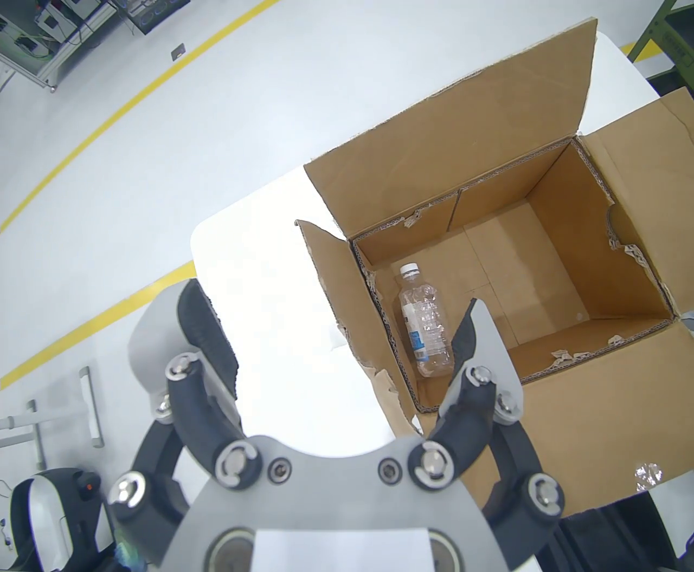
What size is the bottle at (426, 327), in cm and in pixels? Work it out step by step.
Real span ≈ 18.3 cm
Edge pixels: (410, 263), (438, 375)
Span in pixels = √((438 - 410)² + (375 - 263)²) = 115 px
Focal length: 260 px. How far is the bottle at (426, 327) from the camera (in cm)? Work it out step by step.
Depth = focal length · real span / span in pixels = 260 · 18.3 / 115 = 41.4 cm
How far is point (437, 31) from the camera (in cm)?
117.9
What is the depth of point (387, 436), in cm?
44.9
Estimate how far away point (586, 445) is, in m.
0.225
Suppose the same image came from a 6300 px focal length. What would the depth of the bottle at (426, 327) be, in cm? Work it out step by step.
Depth = focal length · real span / span in pixels = 6300 · 18.3 / 115 = 1002.5 cm
